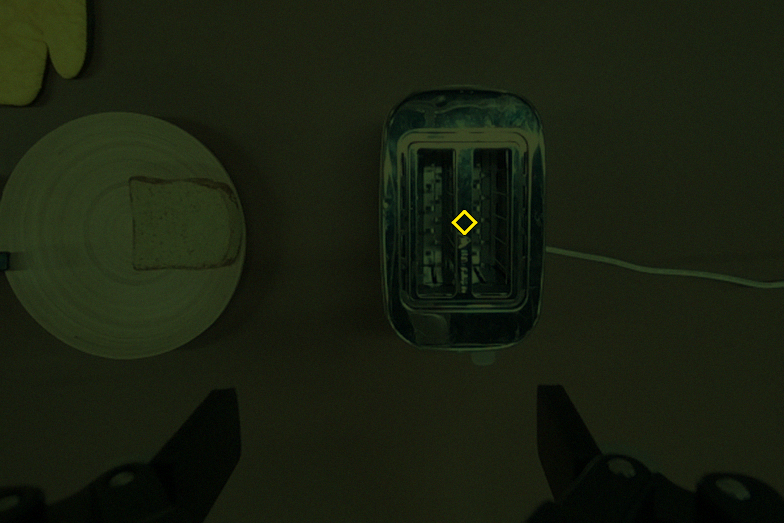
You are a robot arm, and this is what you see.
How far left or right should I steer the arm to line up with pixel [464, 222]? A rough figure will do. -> 0.05 m right
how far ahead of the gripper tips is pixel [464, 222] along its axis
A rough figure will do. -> 0.31 m
